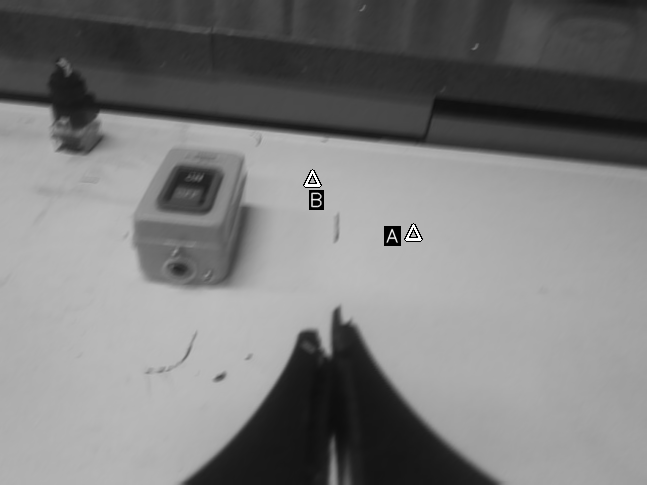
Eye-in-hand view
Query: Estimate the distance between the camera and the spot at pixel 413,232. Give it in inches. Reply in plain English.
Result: From where the picture was taken, the spot at pixel 413,232 is about 15.9 inches away.
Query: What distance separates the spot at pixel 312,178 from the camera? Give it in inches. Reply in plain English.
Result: Looking through the camera, the spot at pixel 312,178 is about 17.9 inches away.
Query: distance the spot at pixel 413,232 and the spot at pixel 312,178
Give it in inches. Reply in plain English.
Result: The spot at pixel 312,178 lies at a distance from the spot at pixel 413,232 of about 4.3 inches.
